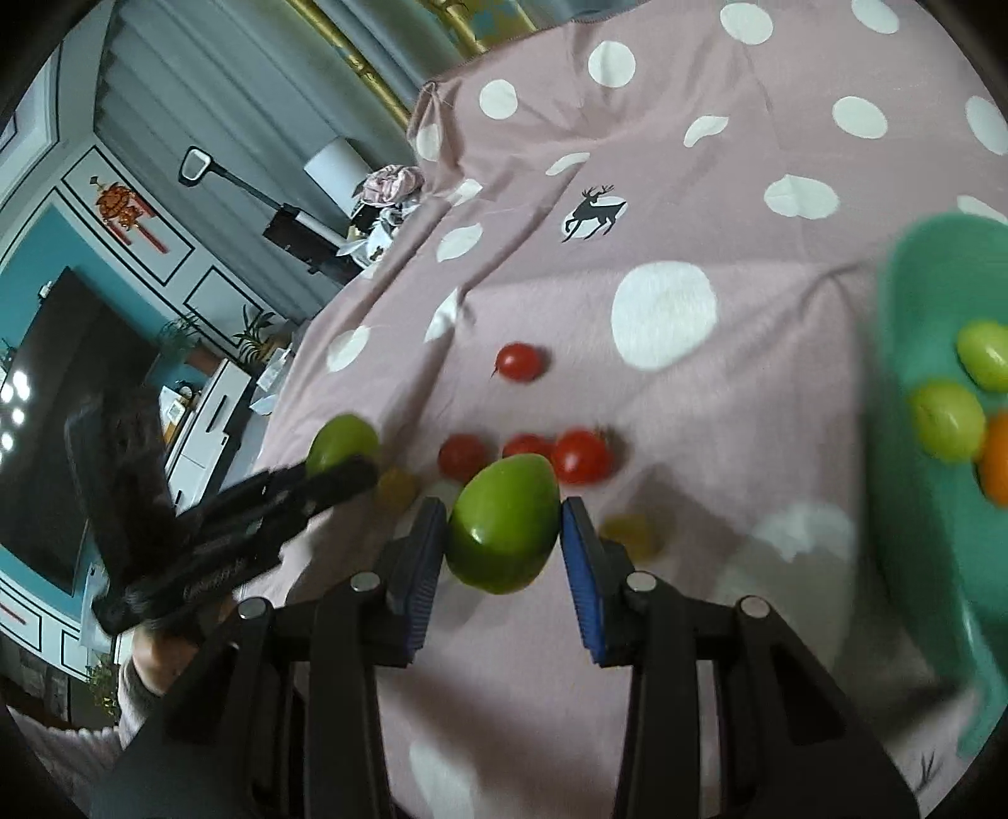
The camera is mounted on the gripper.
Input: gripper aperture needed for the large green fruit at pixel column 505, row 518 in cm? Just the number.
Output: 3.1
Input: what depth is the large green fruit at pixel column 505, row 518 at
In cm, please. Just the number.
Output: 10.3
